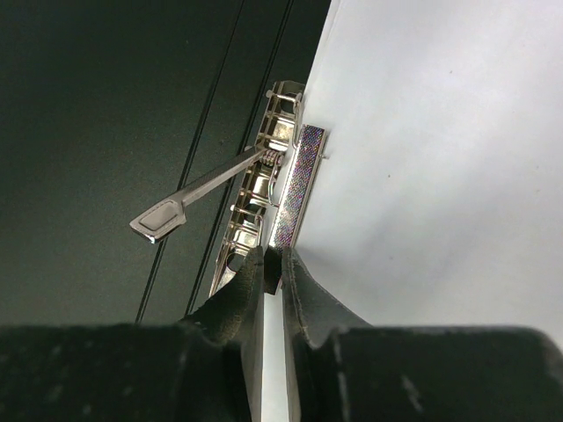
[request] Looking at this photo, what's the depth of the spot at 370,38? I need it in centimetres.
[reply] Roughly 15.2 centimetres.
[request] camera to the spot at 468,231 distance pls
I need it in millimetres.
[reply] Roughly 147 millimetres.
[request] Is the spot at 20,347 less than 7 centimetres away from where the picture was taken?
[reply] Yes.
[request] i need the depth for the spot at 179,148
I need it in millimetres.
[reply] Roughly 164 millimetres.
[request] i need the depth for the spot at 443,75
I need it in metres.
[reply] Roughly 0.148 metres.
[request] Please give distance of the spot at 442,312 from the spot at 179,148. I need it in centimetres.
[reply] Roughly 12.7 centimetres.
